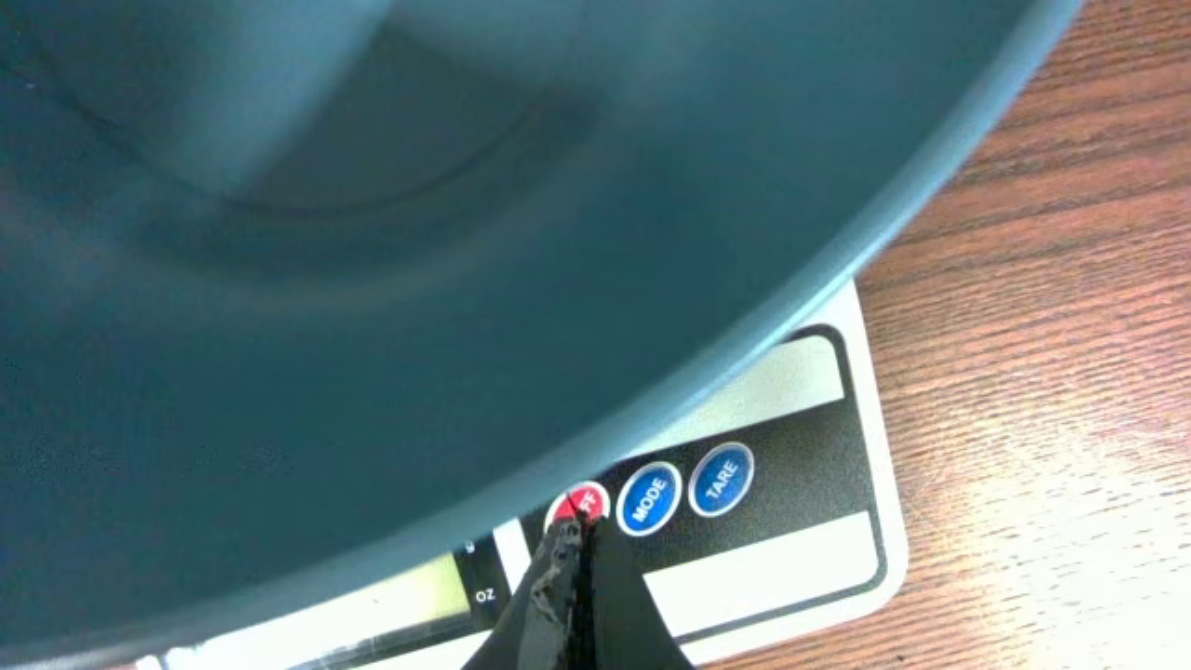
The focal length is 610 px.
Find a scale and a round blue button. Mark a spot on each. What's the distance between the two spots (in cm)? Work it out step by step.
Scale: at (763, 562), depth ≈ 12.0 cm
Round blue button: at (648, 501), depth ≈ 11.7 cm
Offset across the image ≈ 2.7 cm
Depth offset = 12.0 − 11.7 = 0.3 cm
Total distance = √(offset across the image² + depth offset²) = √(2.7² + 0.3²) = 2.7 cm
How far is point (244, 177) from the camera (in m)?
0.097
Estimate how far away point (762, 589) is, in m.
0.121
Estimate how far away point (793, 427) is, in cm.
11.7
